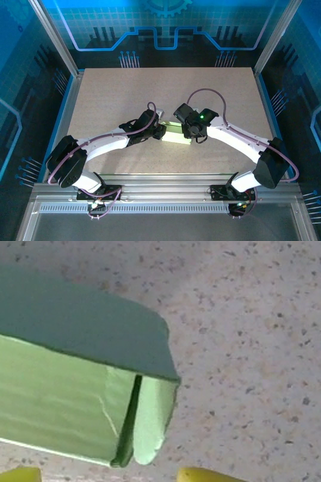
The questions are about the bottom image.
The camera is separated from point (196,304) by 8.8 inches.
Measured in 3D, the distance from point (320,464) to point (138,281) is 5.0 inches.
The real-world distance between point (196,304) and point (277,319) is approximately 1.6 inches.
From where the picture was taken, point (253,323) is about 9.0 inches away.
